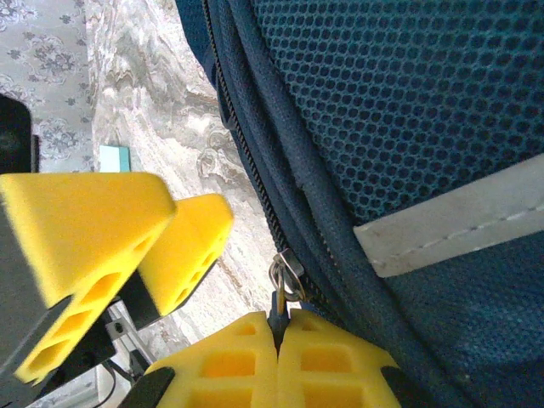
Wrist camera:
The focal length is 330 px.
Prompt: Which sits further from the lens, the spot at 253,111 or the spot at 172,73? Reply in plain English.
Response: Between the spot at 172,73 and the spot at 253,111, the one lying at greater depth is the spot at 172,73.

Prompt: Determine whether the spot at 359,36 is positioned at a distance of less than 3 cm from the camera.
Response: no

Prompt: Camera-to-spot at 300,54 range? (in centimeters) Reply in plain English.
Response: The depth of the spot at 300,54 is 7.0 cm.

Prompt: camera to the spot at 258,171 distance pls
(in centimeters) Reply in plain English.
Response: Seen from the camera, the spot at 258,171 lies at a depth of 8.4 cm.

